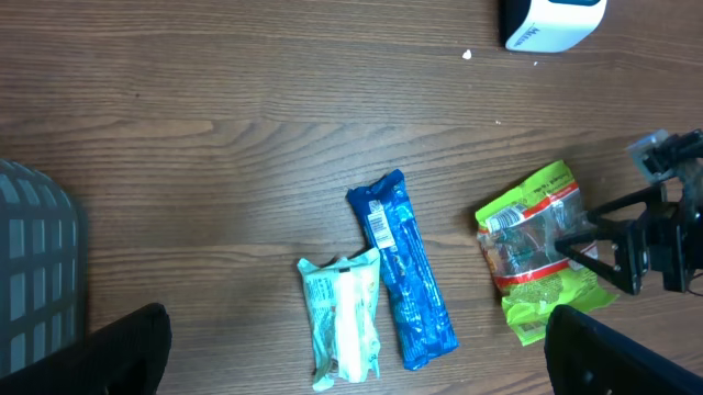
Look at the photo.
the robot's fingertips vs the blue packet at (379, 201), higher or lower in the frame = lower
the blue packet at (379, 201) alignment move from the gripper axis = right 3 cm; down 9 cm
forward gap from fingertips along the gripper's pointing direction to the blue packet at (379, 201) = 25 cm
